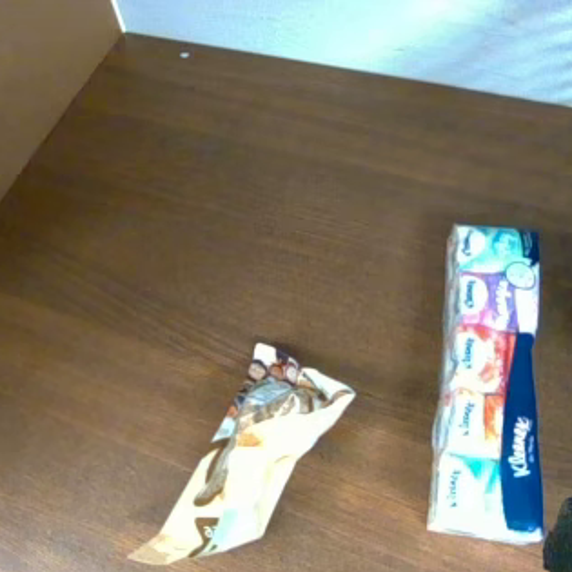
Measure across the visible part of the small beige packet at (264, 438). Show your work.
Physical size ≈ 17.5 cm
Endpoints: (194, 556), (306, 369)
Apparent size = √((306 - 194)² + (556 - 369)²) = 218 px
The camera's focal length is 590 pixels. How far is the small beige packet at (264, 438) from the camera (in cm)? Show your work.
Depth = focal length × physical size / apparent size = 590 × 17.5 / 218 = 47.4 cm
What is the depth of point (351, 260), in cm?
60.0
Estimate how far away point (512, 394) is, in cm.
45.3
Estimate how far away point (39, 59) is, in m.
0.70
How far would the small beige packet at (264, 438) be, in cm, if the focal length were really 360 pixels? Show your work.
Depth = focal length × physical size / apparent size = 360 × 17.5 / 218 = 28.9 cm
